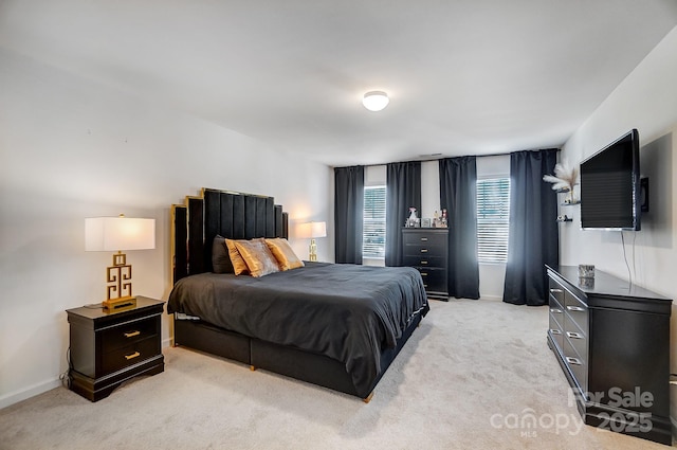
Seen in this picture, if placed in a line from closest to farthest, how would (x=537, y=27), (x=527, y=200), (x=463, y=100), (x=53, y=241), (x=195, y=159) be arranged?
(x=537, y=27) → (x=53, y=241) → (x=463, y=100) → (x=195, y=159) → (x=527, y=200)

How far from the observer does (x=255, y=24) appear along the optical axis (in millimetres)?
1891

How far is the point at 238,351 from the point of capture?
2.79 metres

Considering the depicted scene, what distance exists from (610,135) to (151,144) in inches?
181

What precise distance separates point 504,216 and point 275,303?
4509mm

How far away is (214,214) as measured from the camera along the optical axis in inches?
145

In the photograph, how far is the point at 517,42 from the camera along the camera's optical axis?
2.07 meters

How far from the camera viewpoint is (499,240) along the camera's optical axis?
5328mm

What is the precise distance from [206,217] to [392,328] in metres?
2.50

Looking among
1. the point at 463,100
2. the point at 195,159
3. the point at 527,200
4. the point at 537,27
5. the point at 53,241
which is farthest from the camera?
the point at 527,200

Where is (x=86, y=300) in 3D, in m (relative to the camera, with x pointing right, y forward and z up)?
(-2.21, 2.63, -0.66)

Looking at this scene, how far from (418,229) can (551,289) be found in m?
2.55

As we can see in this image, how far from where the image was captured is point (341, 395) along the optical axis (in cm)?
231

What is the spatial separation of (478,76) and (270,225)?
10.8ft

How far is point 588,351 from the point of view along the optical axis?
200cm

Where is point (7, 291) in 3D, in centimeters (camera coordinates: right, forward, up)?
(-243, 221, -49)

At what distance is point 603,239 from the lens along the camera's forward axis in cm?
300

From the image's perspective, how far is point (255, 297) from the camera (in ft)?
8.69

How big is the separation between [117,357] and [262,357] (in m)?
1.13

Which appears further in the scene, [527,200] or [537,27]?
[527,200]

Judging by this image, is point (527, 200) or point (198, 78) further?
point (527, 200)

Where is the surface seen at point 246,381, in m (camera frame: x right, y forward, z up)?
(-0.77, 2.52, -1.31)
